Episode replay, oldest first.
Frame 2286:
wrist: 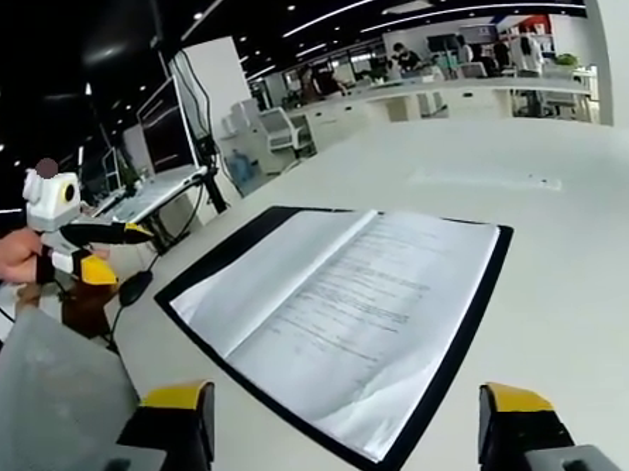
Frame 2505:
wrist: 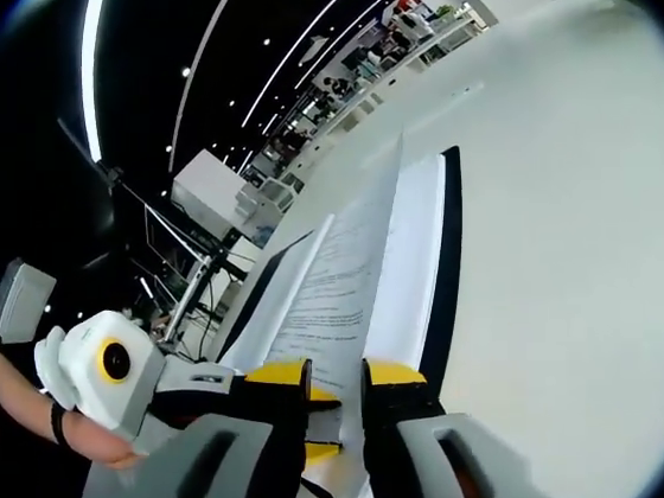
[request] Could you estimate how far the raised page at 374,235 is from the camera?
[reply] ~23.8 centimeters.
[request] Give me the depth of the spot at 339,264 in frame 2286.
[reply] ~35.3 centimeters.
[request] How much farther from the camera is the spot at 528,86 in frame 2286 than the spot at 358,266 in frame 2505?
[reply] 140.3 centimeters.
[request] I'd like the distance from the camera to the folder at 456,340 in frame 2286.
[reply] ~21.3 centimeters.
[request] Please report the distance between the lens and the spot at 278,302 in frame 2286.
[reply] ~33.1 centimeters.
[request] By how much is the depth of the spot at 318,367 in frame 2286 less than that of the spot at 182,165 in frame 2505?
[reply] 394.7 centimeters.
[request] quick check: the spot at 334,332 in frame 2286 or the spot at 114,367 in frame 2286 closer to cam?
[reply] The spot at 334,332 in frame 2286.
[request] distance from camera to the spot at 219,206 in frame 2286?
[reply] ~87.6 centimeters.
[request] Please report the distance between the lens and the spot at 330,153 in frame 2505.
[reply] ~102.6 centimeters.
